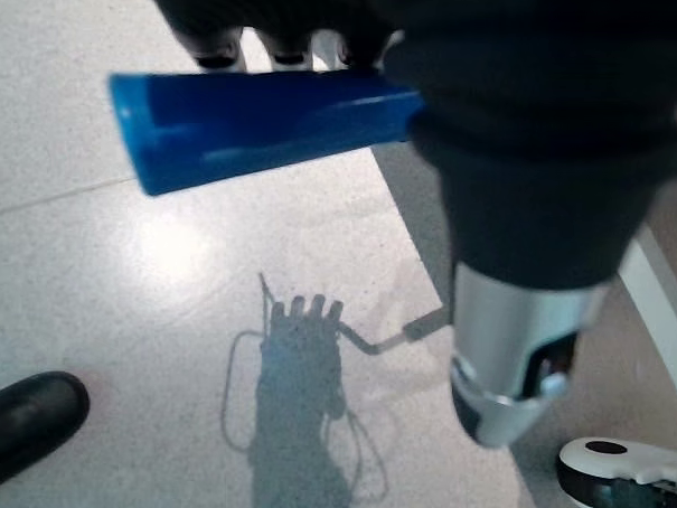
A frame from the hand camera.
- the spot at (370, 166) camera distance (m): 0.496
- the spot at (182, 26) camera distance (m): 0.092
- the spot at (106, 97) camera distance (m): 0.418
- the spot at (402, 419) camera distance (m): 0.413
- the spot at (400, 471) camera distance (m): 0.398
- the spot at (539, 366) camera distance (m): 0.081
